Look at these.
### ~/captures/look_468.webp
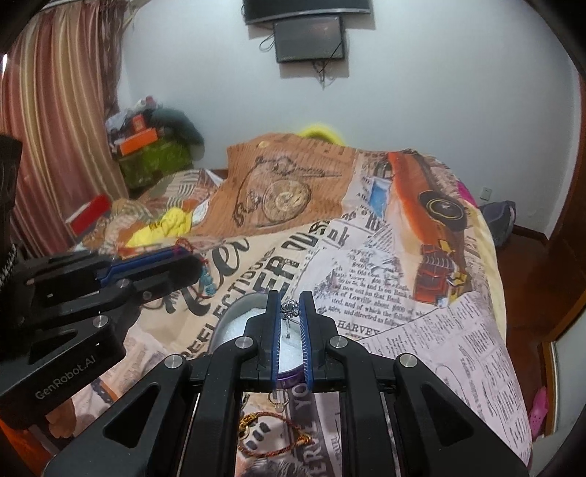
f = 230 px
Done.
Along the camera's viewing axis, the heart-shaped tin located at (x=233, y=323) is 21.7 centimetres out.
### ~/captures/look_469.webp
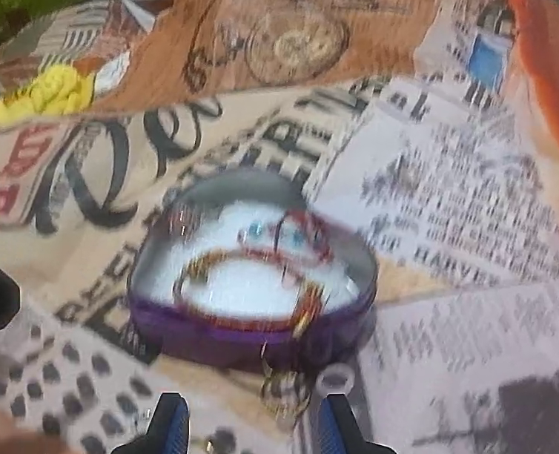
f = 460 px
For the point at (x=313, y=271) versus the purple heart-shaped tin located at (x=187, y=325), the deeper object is the point at (x=313, y=271).
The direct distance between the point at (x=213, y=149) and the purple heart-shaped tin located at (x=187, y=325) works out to 15.4 centimetres.
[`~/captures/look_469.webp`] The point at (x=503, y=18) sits 60.3 centimetres from the camera.
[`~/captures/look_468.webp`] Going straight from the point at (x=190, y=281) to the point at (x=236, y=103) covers 155.0 centimetres.
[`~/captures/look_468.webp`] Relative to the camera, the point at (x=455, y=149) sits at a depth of 101.7 centimetres.
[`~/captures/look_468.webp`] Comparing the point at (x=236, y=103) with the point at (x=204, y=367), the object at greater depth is the point at (x=236, y=103).
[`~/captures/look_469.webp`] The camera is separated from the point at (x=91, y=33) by 92.7 centimetres.
